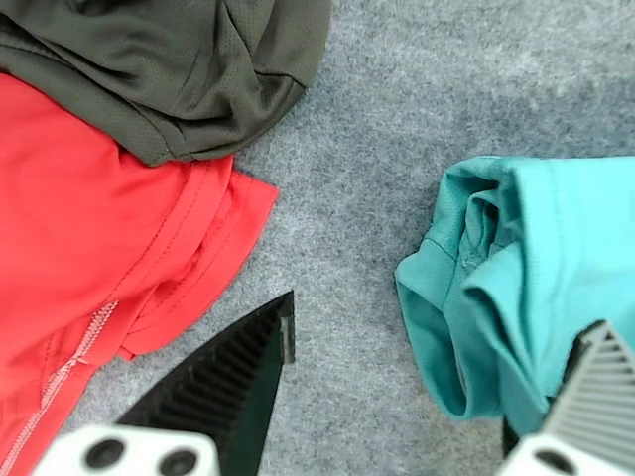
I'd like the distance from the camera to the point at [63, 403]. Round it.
9 in
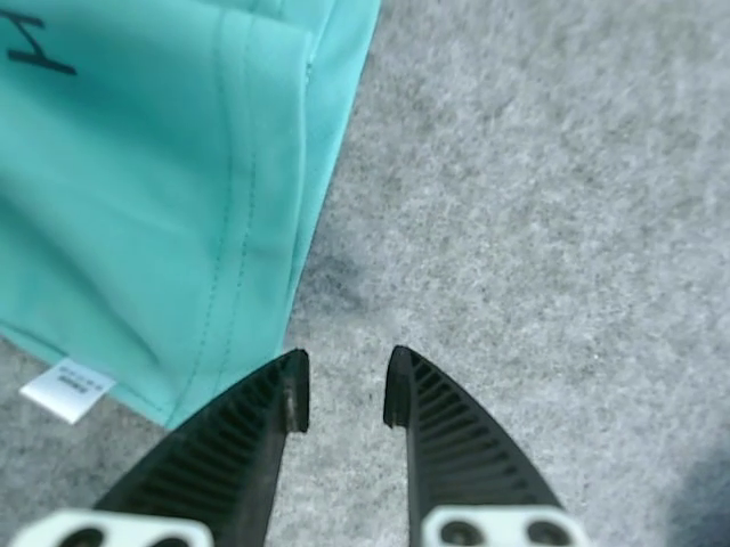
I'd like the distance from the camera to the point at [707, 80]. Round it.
6 in
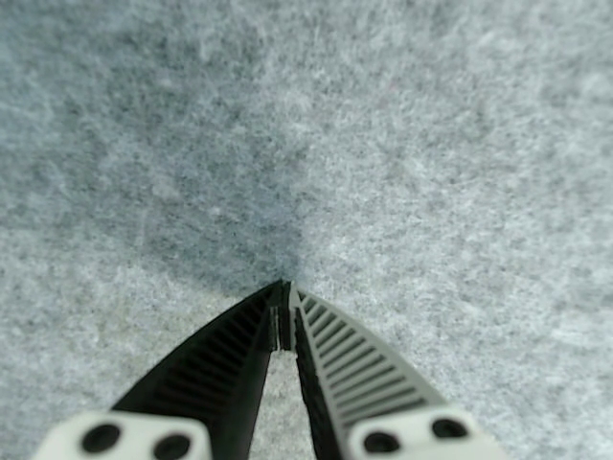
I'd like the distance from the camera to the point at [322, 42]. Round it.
4 in
